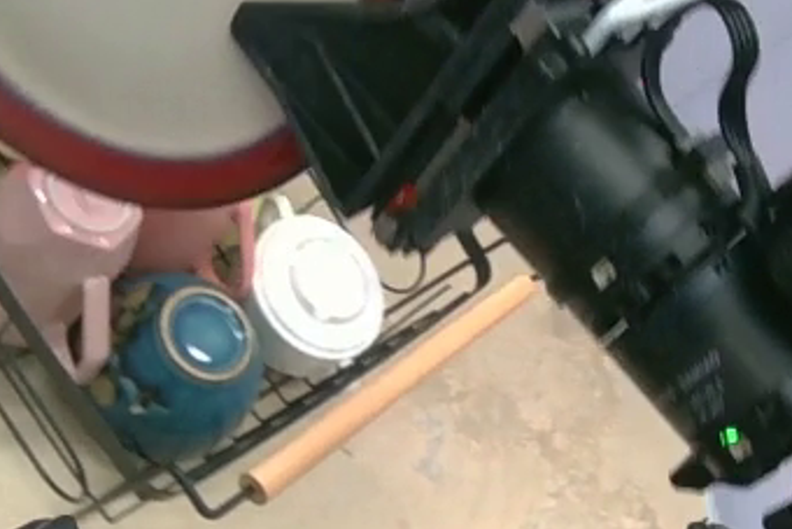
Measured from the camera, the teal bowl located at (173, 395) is 58 cm away.
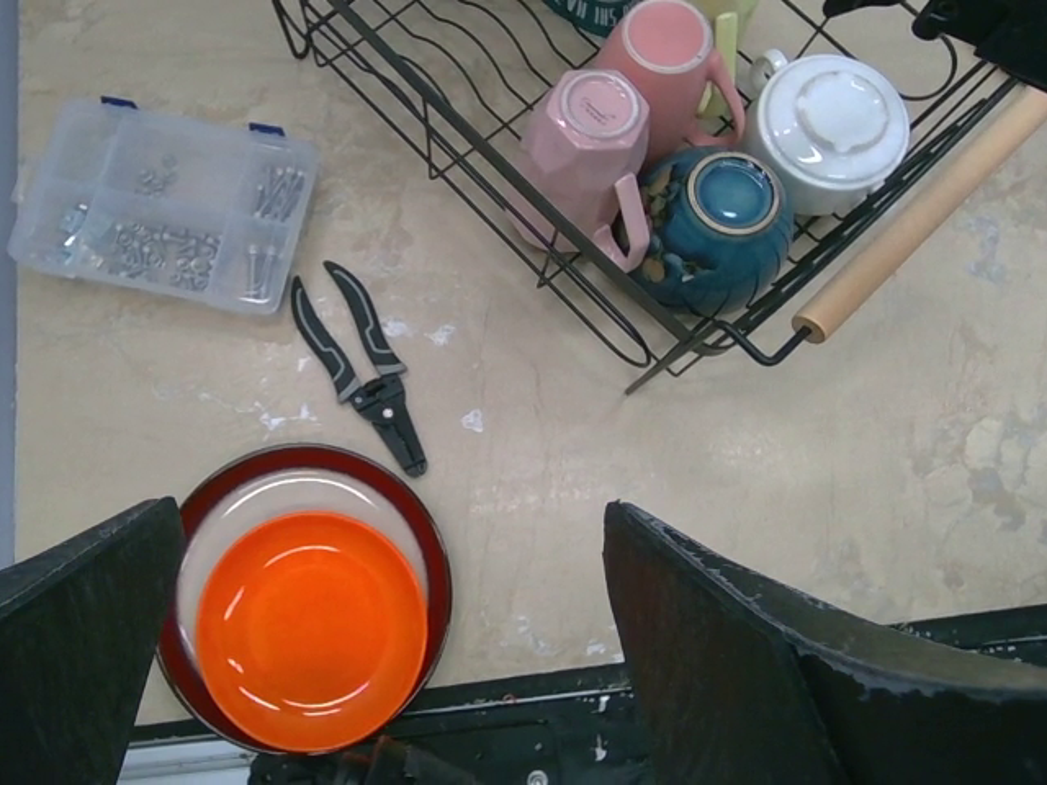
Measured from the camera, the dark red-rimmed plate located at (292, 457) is 50 cm away.
